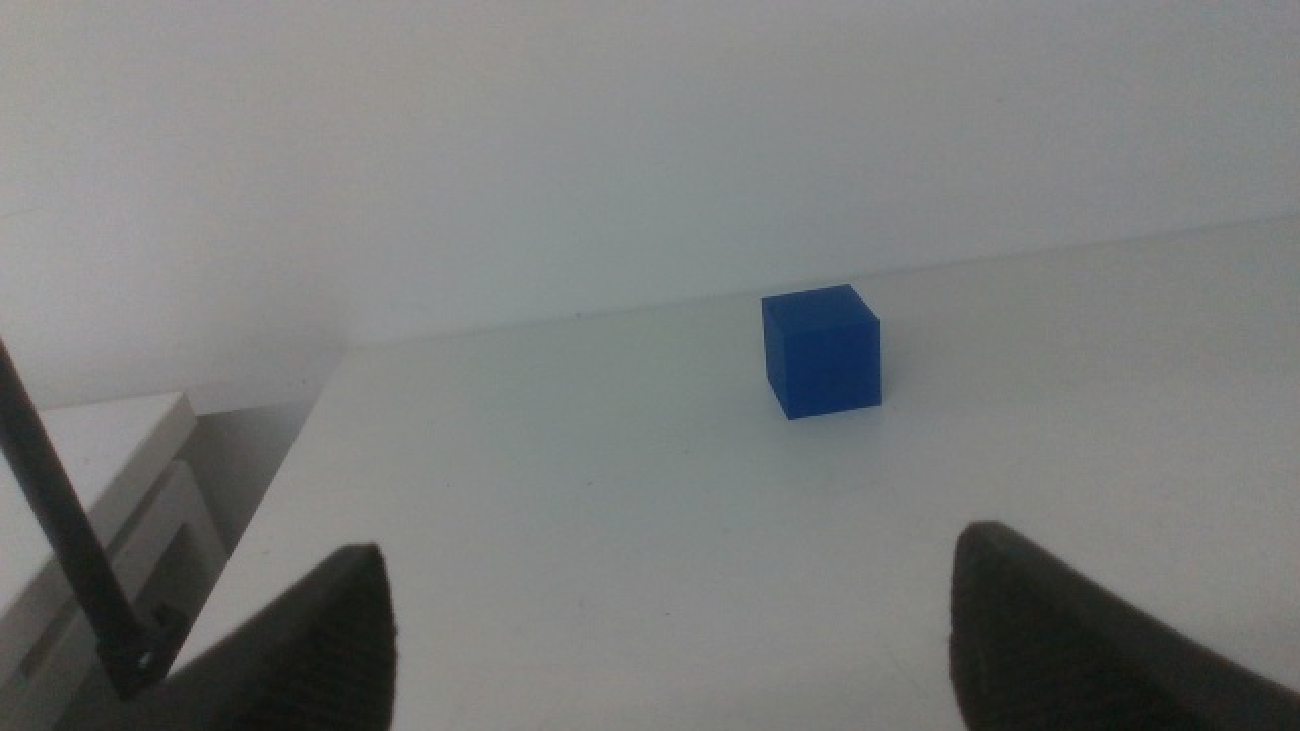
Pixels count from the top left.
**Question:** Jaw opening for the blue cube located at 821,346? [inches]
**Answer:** about 2.3 inches

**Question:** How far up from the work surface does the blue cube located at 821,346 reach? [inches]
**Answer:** about 2.1 inches

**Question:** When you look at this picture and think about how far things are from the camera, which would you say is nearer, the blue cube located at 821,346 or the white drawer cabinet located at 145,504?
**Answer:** the blue cube

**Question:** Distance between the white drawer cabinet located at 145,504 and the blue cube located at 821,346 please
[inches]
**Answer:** about 17.3 inches

